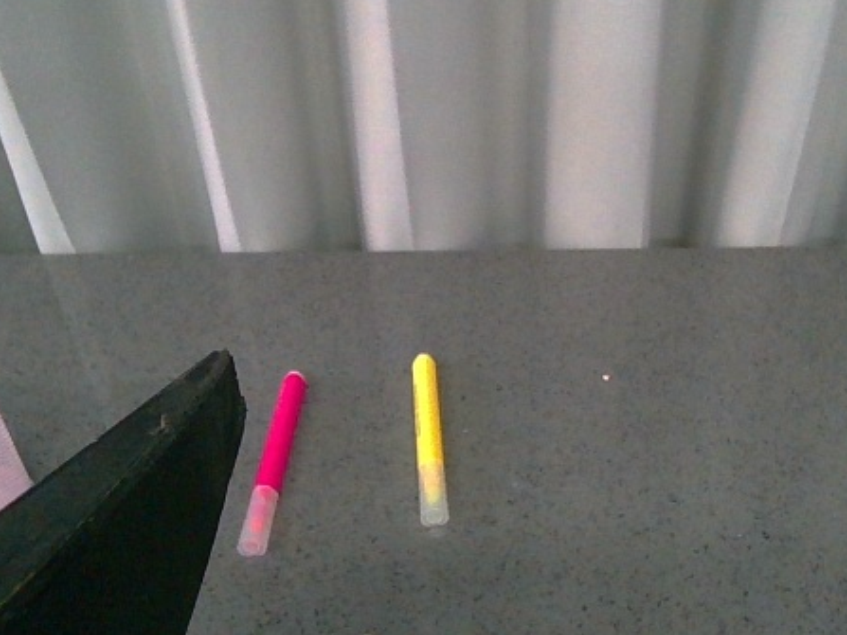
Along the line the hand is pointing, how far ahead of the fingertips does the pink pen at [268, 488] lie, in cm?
21.6 cm.
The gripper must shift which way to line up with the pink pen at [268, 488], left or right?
Left.
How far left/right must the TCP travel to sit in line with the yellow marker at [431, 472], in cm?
Left 3.5 cm.
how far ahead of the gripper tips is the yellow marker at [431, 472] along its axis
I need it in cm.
22.8 cm.
